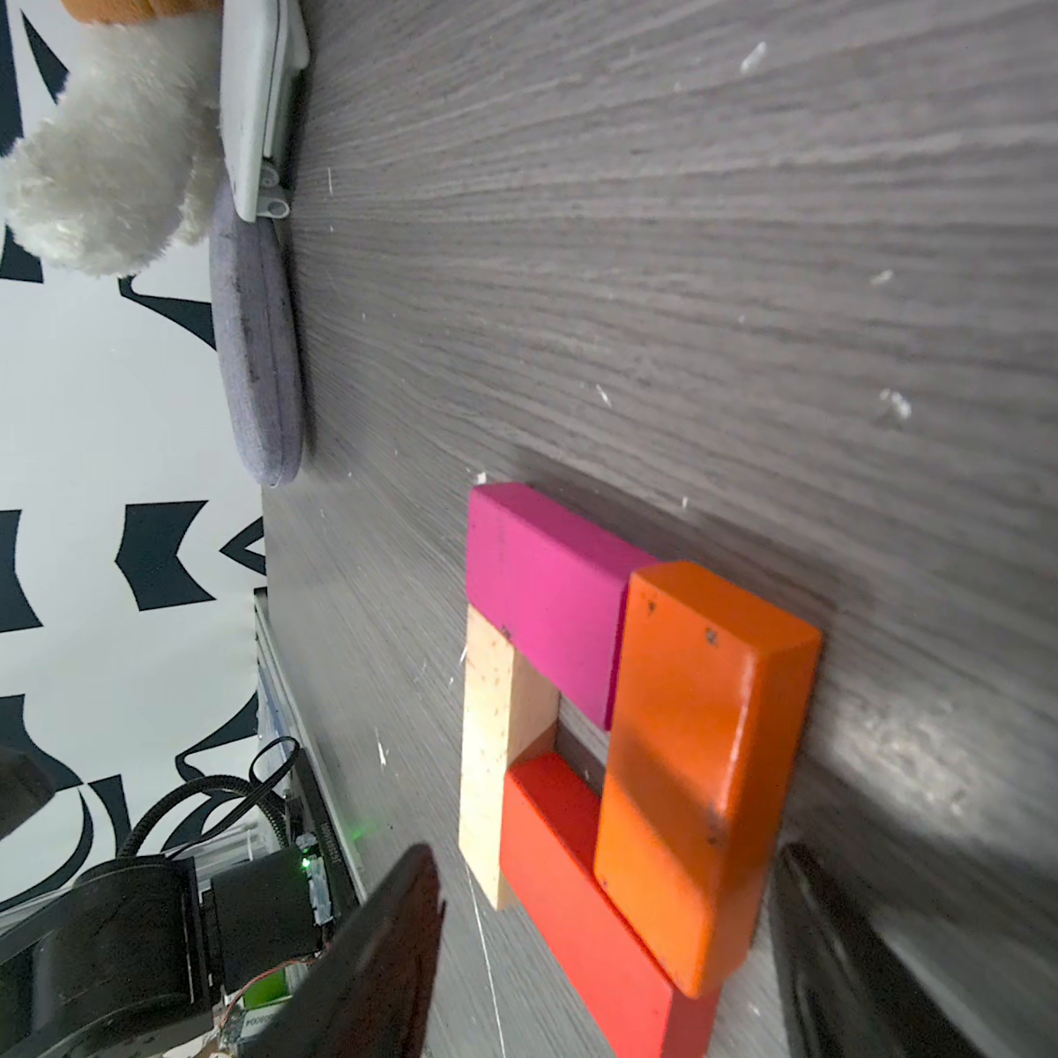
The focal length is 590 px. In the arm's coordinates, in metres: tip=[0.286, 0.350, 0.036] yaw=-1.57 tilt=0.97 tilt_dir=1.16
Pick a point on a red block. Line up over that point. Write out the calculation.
Red block: pixel (650, 1019)
Where the gripper would land: (654, 853)
Offset right in the image ≈ -0.001 m
Offset up in the image ≈ -0.031 m
Image right, in the arm's axes = (cos(yaw), sin(yaw)) = (cos(-1.57), sin(-1.57)) = (0.001, -1.000)
Image up, in the arm's axes = (-sin(yaw), cos(yaw)) = (1.000, 0.001)
Move = offset right × image right + offset up × image up = -0.001 × (0.001, -1.000) + (-0.031) × (1.000, 0.001) = (-0.031, 0.001) m
New position = tip + move = (0.286, 0.350) + (-0.031, 0.001) = (0.255, 0.351) m
Distance to move = √((-0.031)² + 0.001²) = 0.031 m
Already lined up (within 0.02 m)? 0.031 ≥ 0.02, so no
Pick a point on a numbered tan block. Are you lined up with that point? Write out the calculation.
Numbered tan block: pixel (509, 692)
Where the gripper would land: (654, 853)
Offset right in the image ≈ -0.051 m
Offset up in the image ≈ 0.010 m
Image right, in the arm's axes = (cos(yaw), sin(yaw)) = (cos(-1.57), sin(-1.57)) = (0.001, -1.000)
Image up, in the arm's axes = (-sin(yaw), cos(yaw)) = (1.000, 0.001)
Move = offset right × image right + offset up × image up = -0.051 × (0.001, -1.000) + 0.010 × (1.000, 0.001) = (0.010, 0.051) m
New position = tip + move = (0.286, 0.350) + (0.010, 0.051) = (0.296, 0.401) m
Distance to move = √(0.010² + 0.051²) = 0.052 m
Lined up (within 0.02 m)? 0.052 ≥ 0.02, so no
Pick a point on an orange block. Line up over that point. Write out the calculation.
Orange block: pixel (714, 659)
Where the gripper would land: (654, 853)
Offset right in the image ≈ 0.013 m
Offset up in the image ≈ 0.035 m
Image right, in the arm's axes = (cos(yaw), sin(yaw)) = (cos(-1.57), sin(-1.57)) = (0.001, -1.000)
Image up, in the arm's axes = (-sin(yaw), cos(yaw)) = (1.000, 0.001)
Move = offset right × image right + offset up × image up = 0.013 × (0.001, -1.000) + 0.035 × (1.000, 0.001) = (0.035, -0.013) m
New position = tip + move = (0.286, 0.350) + (0.035, -0.013) = (0.321, 0.337) m
Distance to move = √(0.035² + (-0.013)²) = 0.037 m
Already lined up (within 0.02 m)? 0.037 ≥ 0.02, so no
